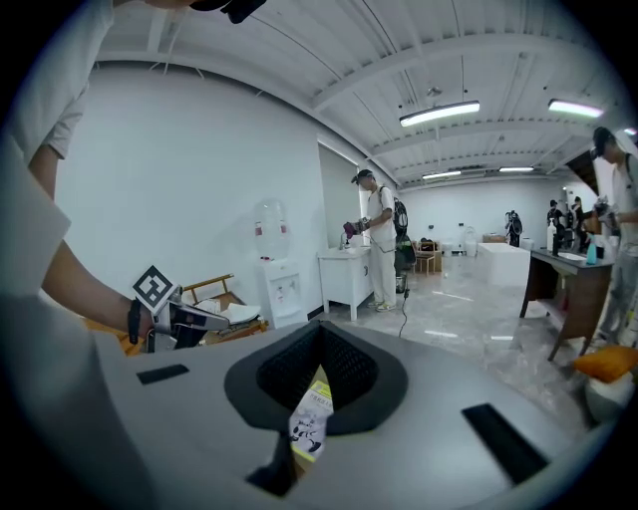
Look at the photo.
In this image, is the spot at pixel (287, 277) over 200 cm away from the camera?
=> Nope
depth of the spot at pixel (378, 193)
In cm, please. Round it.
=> 166 cm
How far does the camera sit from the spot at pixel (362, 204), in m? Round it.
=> 3.32 m
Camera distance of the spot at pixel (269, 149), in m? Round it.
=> 1.41 m
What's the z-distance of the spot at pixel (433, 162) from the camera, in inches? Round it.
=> 141 in
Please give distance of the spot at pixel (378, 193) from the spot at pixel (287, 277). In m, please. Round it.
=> 1.39 m
